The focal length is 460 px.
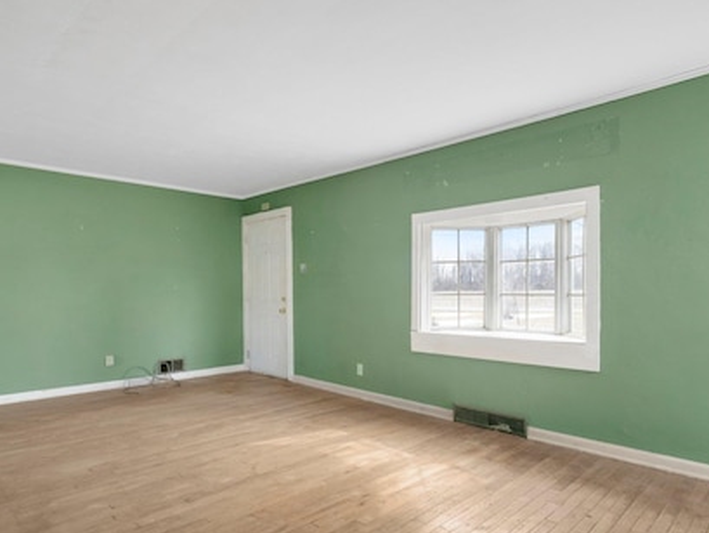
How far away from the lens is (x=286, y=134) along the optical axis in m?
4.07

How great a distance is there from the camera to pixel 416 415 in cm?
437

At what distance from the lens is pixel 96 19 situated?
2.30 metres

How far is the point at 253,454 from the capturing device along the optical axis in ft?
10.9

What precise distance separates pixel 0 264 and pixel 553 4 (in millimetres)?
5396

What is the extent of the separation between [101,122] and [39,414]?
283 cm

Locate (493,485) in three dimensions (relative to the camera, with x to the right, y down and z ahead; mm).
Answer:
(861, 1369, 2803)

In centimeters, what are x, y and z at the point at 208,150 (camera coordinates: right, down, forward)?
(-142, -111, 452)

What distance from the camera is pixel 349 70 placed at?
113 inches

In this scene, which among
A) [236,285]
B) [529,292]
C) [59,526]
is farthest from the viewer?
[236,285]

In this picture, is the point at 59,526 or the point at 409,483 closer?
the point at 59,526

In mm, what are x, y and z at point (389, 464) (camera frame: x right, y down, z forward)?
(237, 1385, 3127)

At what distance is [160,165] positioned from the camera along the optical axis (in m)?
5.10

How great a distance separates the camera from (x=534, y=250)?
406 centimetres

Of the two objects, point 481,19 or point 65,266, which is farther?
point 65,266

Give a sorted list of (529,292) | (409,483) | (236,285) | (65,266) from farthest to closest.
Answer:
(236,285), (65,266), (529,292), (409,483)

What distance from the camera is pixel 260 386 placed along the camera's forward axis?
560cm

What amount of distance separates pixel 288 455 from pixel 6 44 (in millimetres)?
3037

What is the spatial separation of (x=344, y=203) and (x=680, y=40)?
3385mm

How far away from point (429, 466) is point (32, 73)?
3590 mm

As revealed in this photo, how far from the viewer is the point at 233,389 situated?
5.39 metres

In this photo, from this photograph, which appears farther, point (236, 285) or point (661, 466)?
point (236, 285)

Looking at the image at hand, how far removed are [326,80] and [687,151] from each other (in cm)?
236
